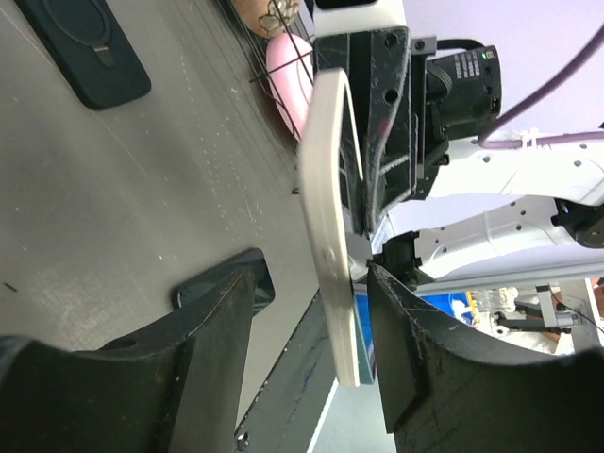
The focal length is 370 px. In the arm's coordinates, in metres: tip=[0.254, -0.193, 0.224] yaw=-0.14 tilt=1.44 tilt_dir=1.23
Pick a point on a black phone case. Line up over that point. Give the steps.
Black phone case: pixel (80, 32)
Going straight down, the gripper lands at: (61, 327)
Gap right in the picture ≈ -0.060 m (as if seen from straight overhead; perspective puts the point's pixel right of the landing spot)
Gap up in the picture ≈ 0.227 m
Picture right, in the arm's axes = (cos(yaw), sin(yaw)) = (cos(-0.14), sin(-0.14)) = (0.990, -0.140)
Picture up, in the arm's axes = (-sin(yaw), cos(yaw)) = (0.140, 0.990)
Move = gap right × picture right + gap up × picture up = -0.060 × (0.990, -0.140) + 0.227 × (0.140, 0.990) = (-0.028, 0.233) m
New position = tip + move = (0.254, -0.193) + (-0.028, 0.233) = (0.226, 0.040) m
Length of the move = √((-0.028)² + 0.233²) = 0.235 m
Already lined up (within 0.02 m)? 0.235 ≥ 0.02, so no
